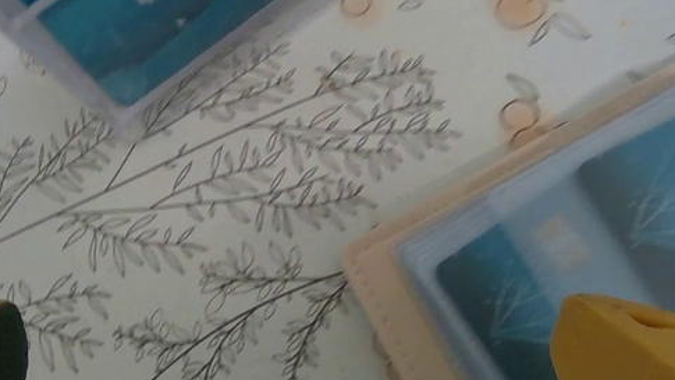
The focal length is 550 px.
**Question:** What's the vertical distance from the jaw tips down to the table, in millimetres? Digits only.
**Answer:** 43

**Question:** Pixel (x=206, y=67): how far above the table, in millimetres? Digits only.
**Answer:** 0

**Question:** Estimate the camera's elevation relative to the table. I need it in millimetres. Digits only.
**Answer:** 141

